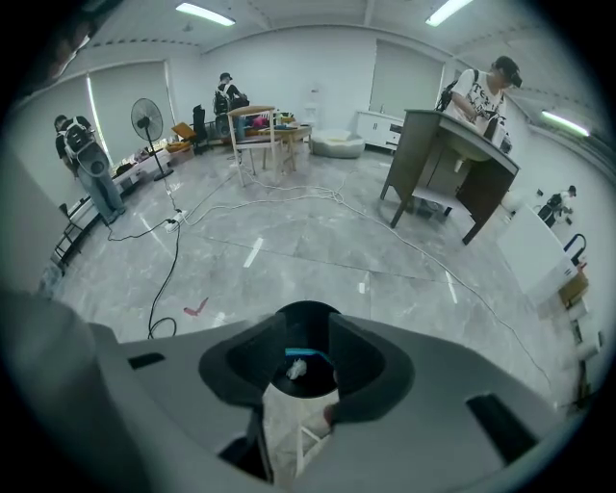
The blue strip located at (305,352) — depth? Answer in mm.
411

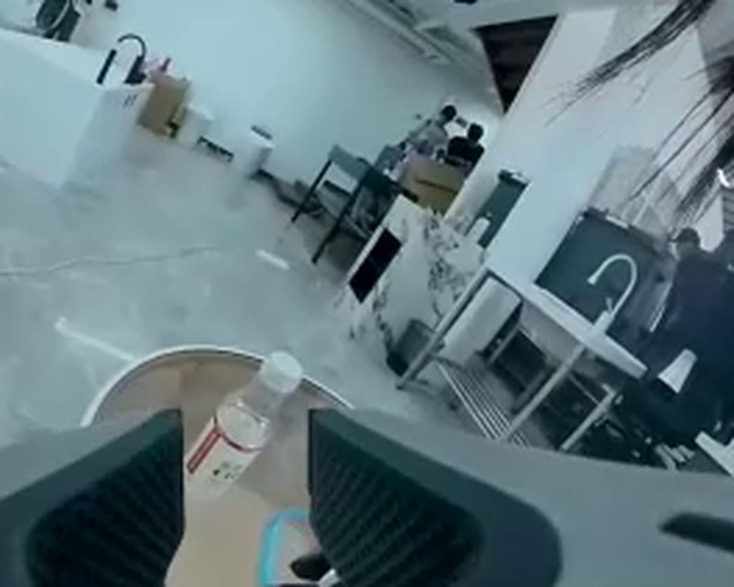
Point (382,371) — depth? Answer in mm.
2234

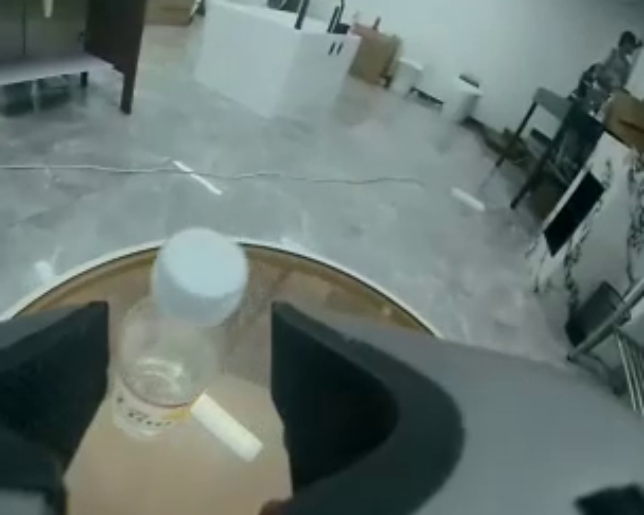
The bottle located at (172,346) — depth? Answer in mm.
151

